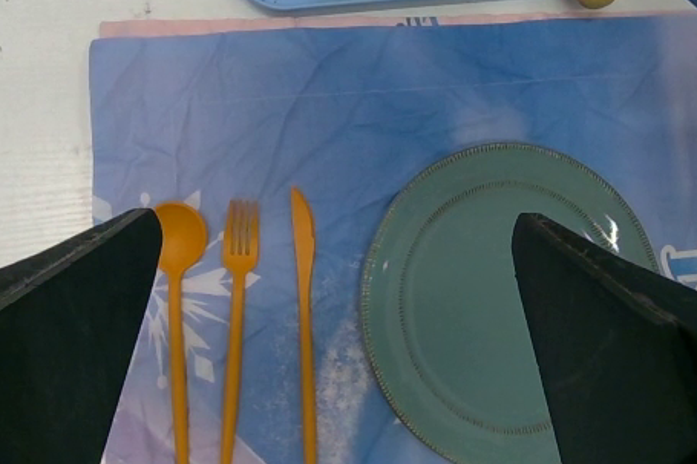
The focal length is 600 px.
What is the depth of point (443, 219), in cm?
41.2
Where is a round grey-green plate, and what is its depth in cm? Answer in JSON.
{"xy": [448, 343], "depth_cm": 39.7}
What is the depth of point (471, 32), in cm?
45.0
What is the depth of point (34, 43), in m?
0.386
